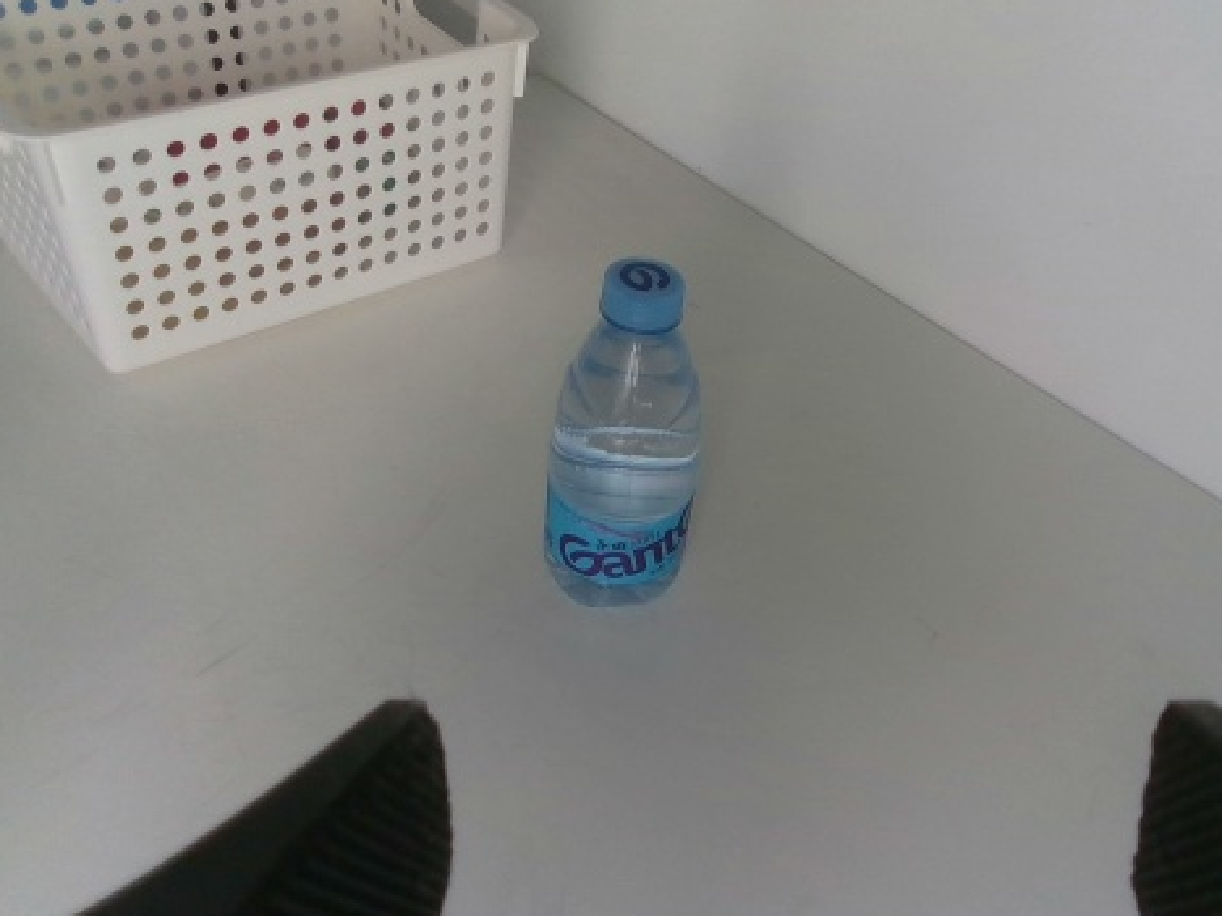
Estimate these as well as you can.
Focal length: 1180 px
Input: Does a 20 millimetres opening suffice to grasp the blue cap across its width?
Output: Nope.
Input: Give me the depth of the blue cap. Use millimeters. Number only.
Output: 453
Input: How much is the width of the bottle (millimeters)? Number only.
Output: 58
